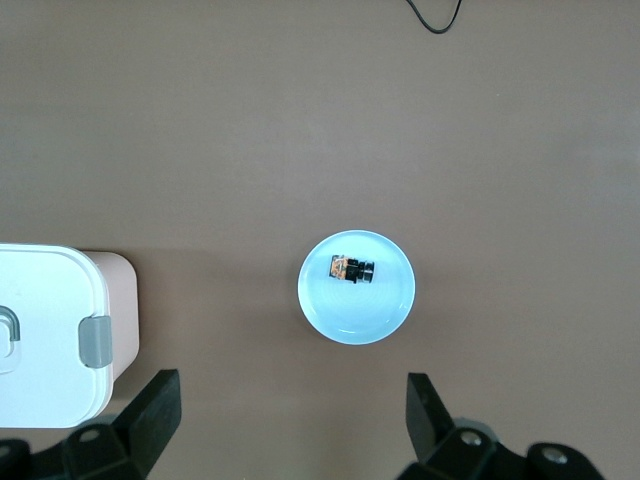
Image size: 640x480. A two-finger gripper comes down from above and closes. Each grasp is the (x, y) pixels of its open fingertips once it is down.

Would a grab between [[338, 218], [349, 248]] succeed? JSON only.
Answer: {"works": true}

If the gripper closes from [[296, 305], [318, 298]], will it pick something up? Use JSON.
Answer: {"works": true}

